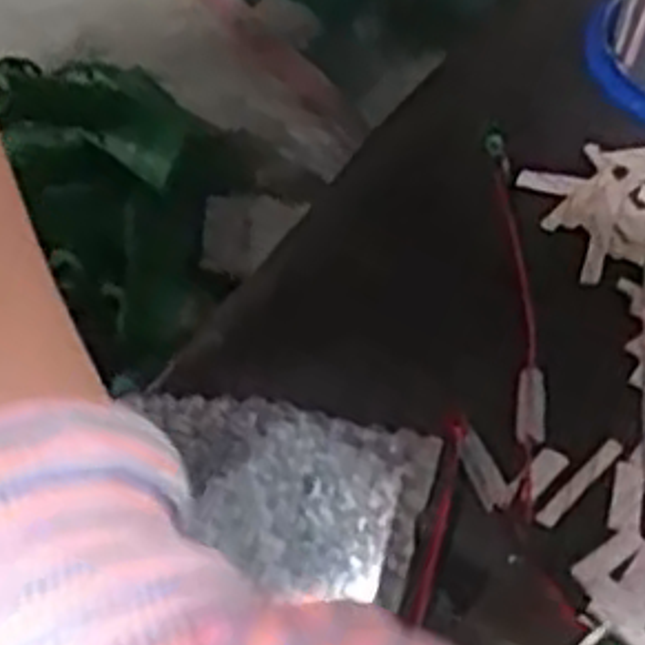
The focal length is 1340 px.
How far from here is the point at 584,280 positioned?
1.185 feet

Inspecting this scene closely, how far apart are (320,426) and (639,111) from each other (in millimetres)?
155

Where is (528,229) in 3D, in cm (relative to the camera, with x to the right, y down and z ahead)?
(5.7, -2.6, 37.3)

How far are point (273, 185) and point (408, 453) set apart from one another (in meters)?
0.709

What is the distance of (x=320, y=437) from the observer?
12.13 inches

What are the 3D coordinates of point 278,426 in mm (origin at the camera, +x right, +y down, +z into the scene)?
(-10, 24, 309)

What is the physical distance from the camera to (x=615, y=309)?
1.166 ft

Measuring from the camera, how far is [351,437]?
12.20 inches

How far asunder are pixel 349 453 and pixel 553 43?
0.190m

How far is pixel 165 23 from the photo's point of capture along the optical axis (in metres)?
1.632

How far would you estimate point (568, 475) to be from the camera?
0.322m

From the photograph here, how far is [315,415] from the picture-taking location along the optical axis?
1.024 feet

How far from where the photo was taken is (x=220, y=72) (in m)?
1.542

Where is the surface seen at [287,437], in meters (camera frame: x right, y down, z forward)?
(-0.008, 0.027, 0.308)

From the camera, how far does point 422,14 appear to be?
158.0cm
